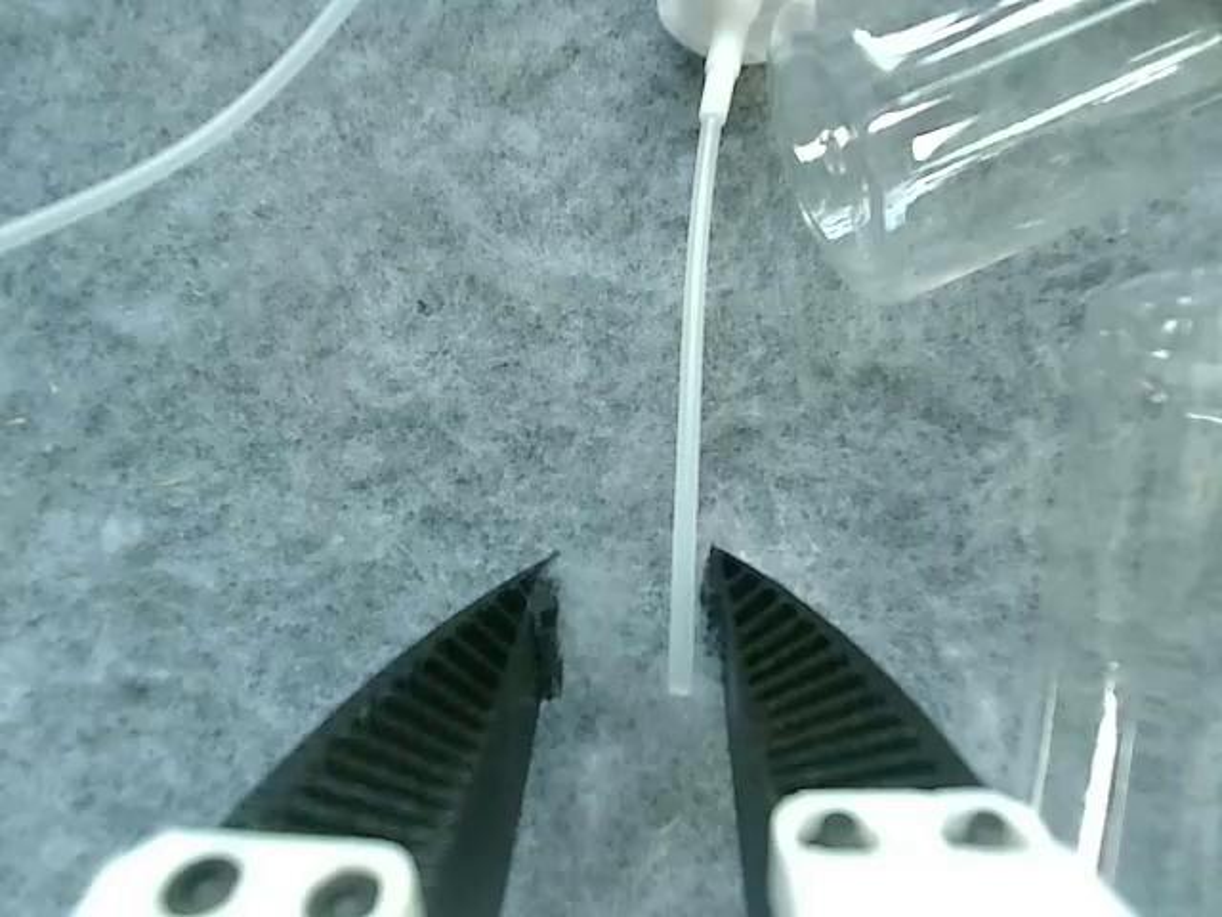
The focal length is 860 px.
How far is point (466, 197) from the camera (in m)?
0.140
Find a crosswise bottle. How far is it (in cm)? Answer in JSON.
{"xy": [991, 132], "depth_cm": 13.4}
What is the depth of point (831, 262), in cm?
13.5
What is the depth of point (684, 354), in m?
0.135
